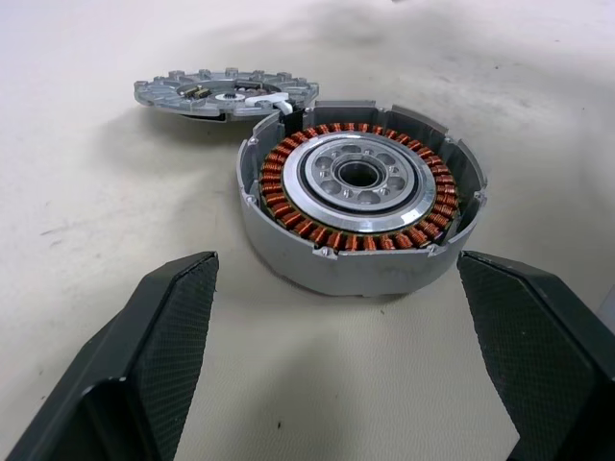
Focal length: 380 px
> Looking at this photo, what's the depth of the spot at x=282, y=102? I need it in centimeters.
~16.1 cm
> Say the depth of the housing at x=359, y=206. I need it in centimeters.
~12.9 cm
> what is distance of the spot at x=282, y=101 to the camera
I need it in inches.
~6.4 in
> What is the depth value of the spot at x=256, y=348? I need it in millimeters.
~117 mm
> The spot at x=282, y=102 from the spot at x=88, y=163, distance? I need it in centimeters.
~9.3 cm
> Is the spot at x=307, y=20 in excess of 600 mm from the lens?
no
